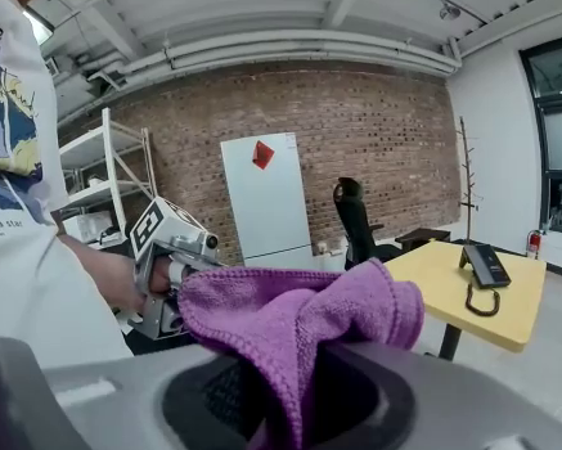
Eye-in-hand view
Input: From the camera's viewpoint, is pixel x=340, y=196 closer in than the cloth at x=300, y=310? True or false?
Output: false
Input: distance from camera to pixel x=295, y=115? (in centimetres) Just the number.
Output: 181.7
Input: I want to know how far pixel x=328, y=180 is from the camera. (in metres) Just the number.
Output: 1.959
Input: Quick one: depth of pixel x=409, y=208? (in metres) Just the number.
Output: 2.126
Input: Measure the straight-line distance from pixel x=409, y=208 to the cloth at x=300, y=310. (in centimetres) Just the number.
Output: 258.0
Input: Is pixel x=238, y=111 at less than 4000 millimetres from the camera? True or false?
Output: true
